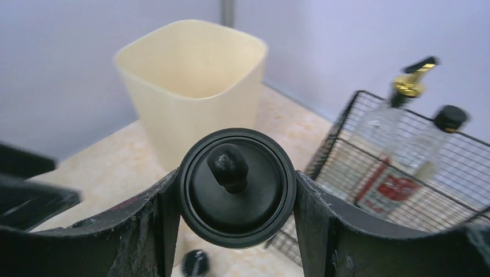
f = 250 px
Seen from the camera, the black cap seen at [451, 116] lies at a depth of 29.1 centimetres.
To fit around the black knobbed lid seen at [237, 179], the fingers should spread 5.8 centimetres.
The estimated depth of the black knobbed lid seen at [237, 179] from the camera is 10.1 centimetres.
From the image, the width of the black cap seen at [451, 116] is estimated at 2.8 centimetres.
The straight-line distance between the black cap seen at [451, 116] and the black knobbed lid seen at [237, 179] is 31.5 centimetres.
